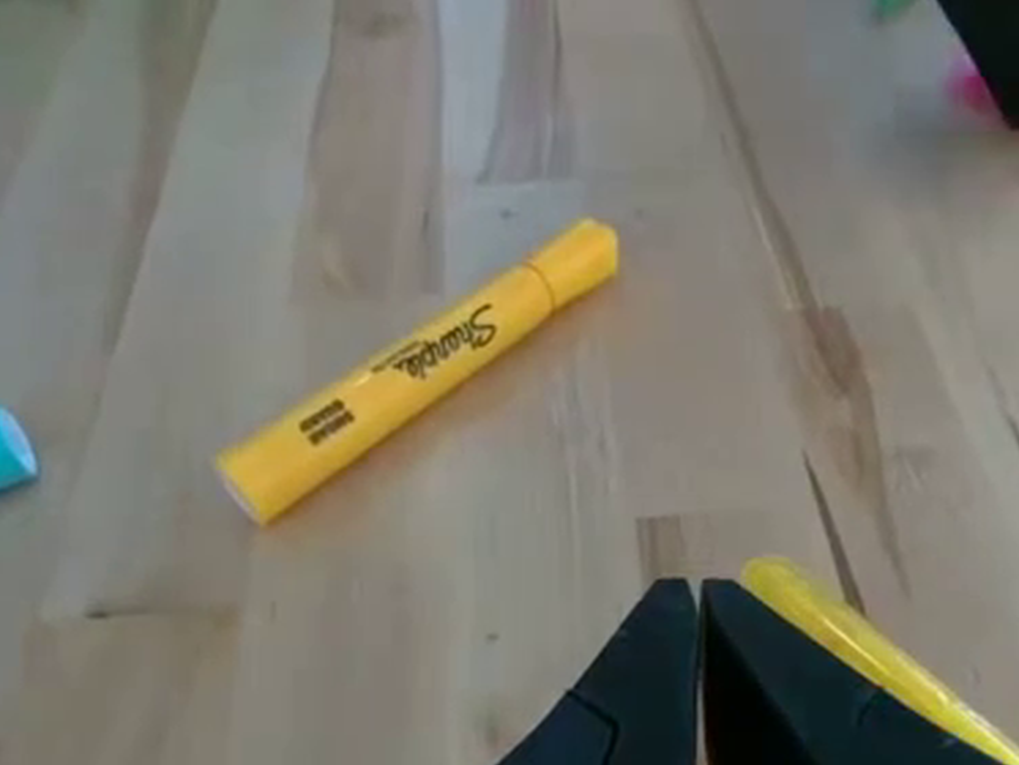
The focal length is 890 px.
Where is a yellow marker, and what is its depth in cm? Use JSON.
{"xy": [299, 452], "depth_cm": 20.1}
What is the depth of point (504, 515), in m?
0.21
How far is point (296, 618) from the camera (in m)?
0.19
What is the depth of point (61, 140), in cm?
28.9
